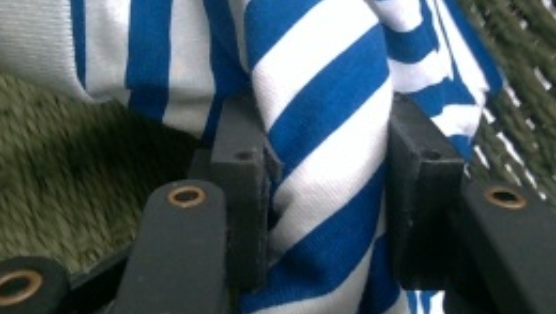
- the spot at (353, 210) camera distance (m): 0.086
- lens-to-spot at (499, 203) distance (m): 0.073
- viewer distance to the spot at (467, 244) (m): 0.072
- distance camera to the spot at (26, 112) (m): 0.166
